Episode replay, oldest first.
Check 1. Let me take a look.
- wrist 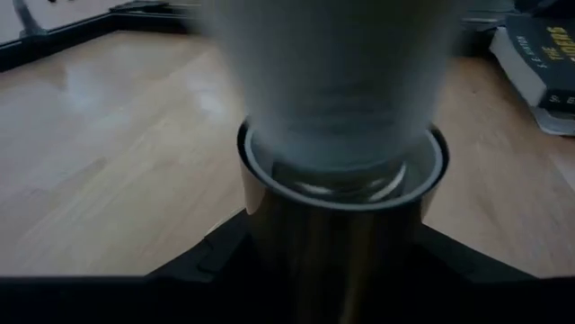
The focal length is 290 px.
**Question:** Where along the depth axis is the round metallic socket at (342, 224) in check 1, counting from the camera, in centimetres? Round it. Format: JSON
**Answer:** {"estimate_cm": 6}

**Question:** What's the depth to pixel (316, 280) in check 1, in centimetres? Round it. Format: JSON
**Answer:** {"estimate_cm": 7}

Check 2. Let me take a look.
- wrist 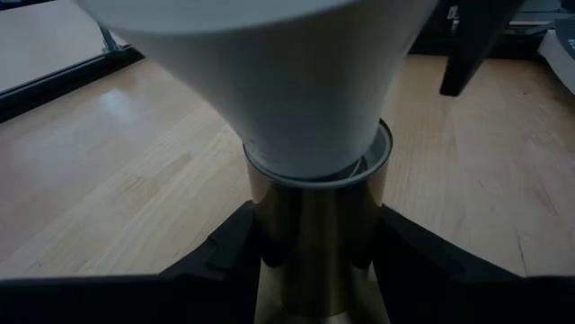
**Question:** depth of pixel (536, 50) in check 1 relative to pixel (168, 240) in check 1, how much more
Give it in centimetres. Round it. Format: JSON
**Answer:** {"estimate_cm": 11}

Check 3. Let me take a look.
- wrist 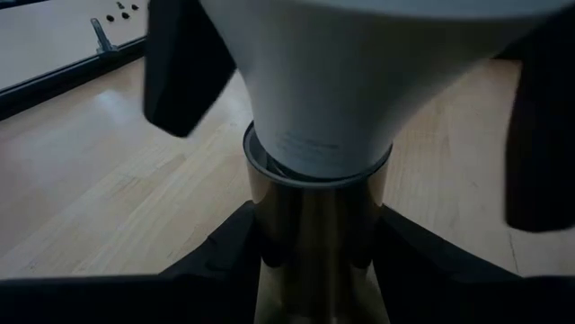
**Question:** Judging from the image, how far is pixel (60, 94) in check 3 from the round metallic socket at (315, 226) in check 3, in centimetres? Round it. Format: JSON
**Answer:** {"estimate_cm": 36}

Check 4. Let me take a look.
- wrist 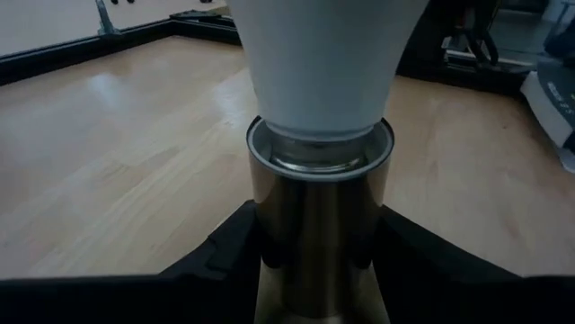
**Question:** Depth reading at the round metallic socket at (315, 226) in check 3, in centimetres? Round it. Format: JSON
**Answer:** {"estimate_cm": 8}

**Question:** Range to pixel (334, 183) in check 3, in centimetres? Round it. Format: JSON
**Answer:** {"estimate_cm": 7}

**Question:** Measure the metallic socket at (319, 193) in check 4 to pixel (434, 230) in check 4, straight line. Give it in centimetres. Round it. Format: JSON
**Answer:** {"estimate_cm": 12}

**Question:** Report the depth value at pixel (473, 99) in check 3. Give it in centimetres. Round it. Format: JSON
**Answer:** {"estimate_cm": 25}

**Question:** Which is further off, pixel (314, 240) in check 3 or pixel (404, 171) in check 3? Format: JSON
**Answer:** {"estimate": "pixel (404, 171) in check 3"}

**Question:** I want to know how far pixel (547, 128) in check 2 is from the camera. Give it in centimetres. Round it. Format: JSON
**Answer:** {"estimate_cm": 21}

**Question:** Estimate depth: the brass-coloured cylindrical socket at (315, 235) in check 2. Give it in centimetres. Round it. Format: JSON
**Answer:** {"estimate_cm": 8}

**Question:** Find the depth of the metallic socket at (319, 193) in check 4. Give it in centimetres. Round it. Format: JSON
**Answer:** {"estimate_cm": 7}

